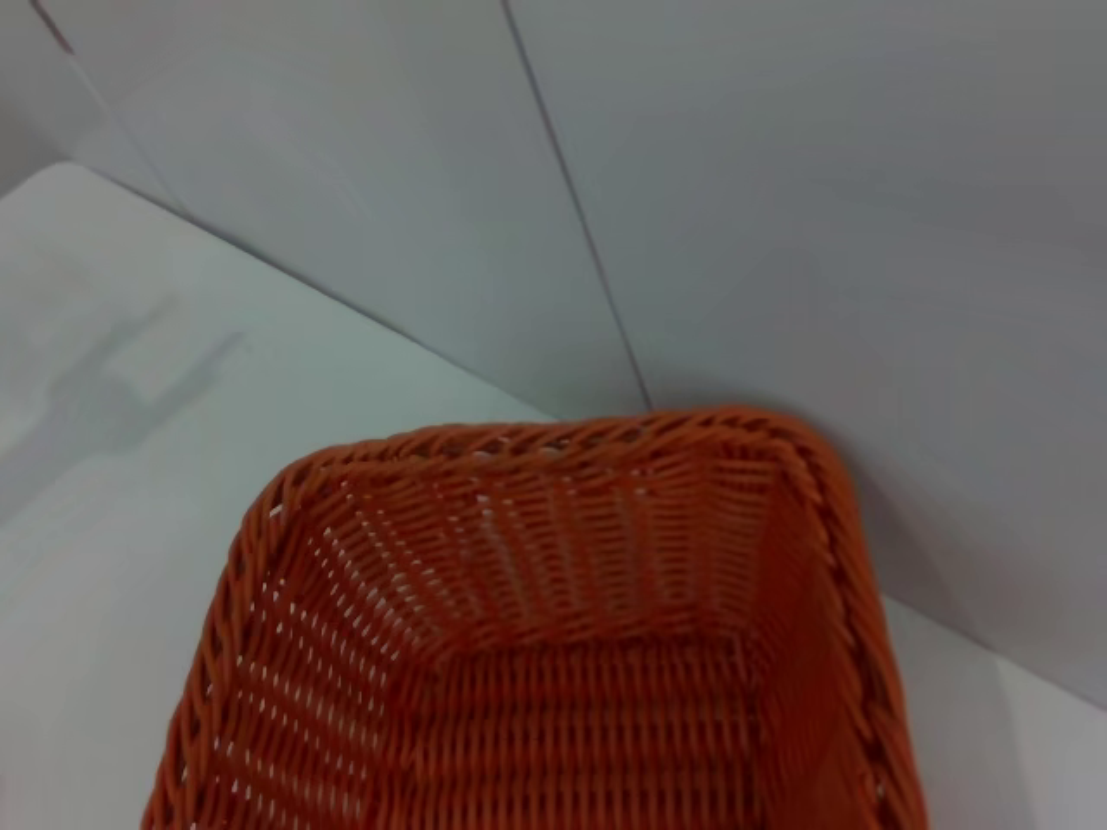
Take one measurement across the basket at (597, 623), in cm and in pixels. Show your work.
Physical size ~ 21.8 cm
Edge pixels: (206, 619), (883, 619)
Size in pixels = 883 - 206 = 677 px
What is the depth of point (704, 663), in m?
0.41
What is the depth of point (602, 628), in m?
0.43
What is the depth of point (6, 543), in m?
0.55
